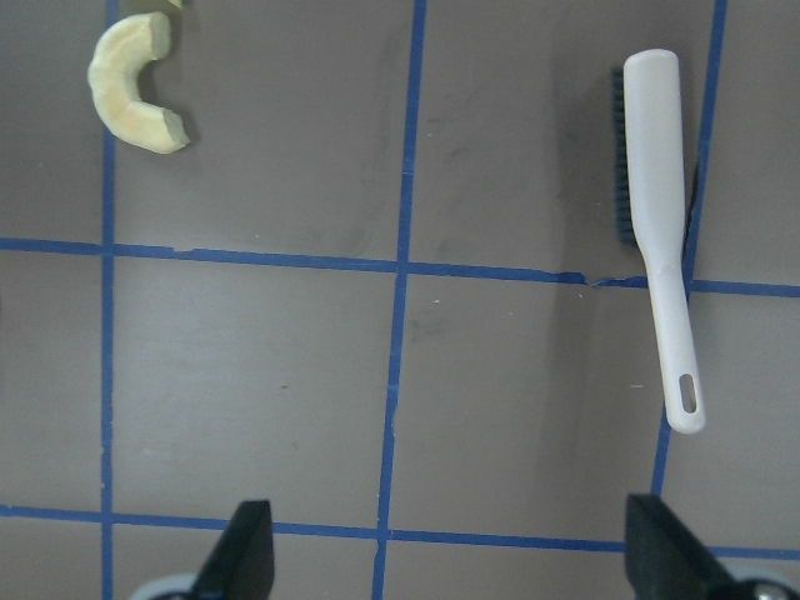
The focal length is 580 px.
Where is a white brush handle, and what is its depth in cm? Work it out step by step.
Position in the image: (651, 78)
Endpoints: (648, 50), (676, 430)
Apparent size = √((676 - 648)² + (430 - 50)²) = 381 px
True size ≈ 27.5 cm
Distance from the camera = focal length × true size / apparent size = 580 × 27.5 / 381 = 41.9 cm
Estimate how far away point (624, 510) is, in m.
0.512
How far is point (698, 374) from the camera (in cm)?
41.7
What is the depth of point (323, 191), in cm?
47.2
